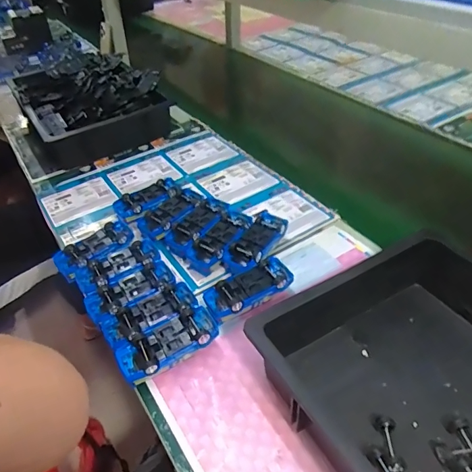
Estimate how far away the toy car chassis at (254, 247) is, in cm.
66.1
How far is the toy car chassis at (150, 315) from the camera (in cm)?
56.5
